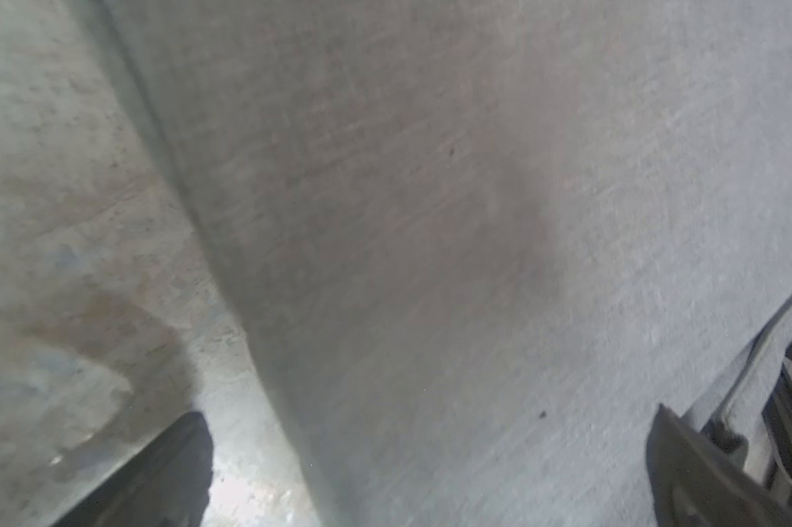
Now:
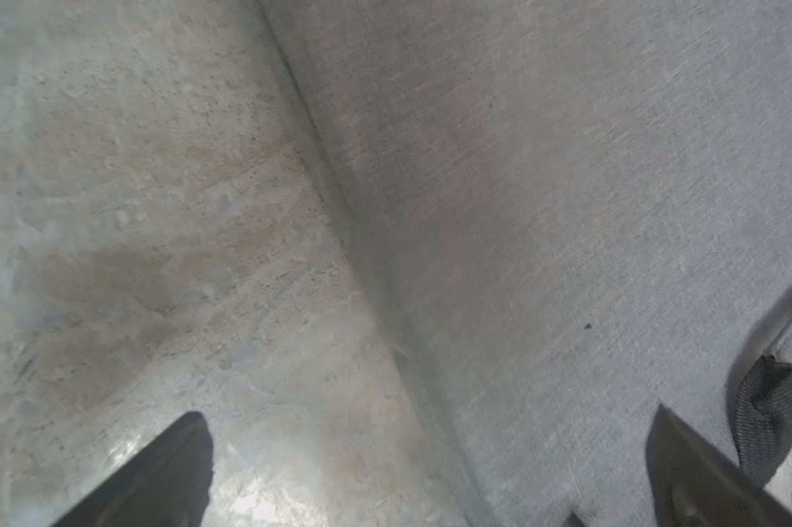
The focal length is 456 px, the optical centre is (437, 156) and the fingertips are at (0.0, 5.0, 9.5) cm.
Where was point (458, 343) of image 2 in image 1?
[382, 464]
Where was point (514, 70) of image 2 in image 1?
[487, 105]
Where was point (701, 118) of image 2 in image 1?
[698, 171]
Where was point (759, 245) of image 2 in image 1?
[736, 311]
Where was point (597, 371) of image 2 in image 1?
[547, 463]
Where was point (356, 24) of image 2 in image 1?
[261, 25]
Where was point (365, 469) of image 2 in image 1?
out of view
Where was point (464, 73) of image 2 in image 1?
[422, 108]
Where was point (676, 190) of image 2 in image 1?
[661, 254]
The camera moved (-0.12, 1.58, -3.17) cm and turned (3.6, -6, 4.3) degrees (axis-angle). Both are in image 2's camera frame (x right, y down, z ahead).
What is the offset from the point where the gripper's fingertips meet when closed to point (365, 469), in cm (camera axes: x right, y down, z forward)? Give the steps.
In image 1: out of view, so can't triangulate
Estimated depth ≈ 14.4 cm
Right of the camera ≈ -2.2 cm
Down from the camera ≈ 9.2 cm
Offset = (right, down, depth) - fingertips = (-2.2, 9.2, 14.4) - (0.0, 5.0, 9.5) = (-2.2, 4.2, 4.9) cm
Would closing now pinch that exact spot? no
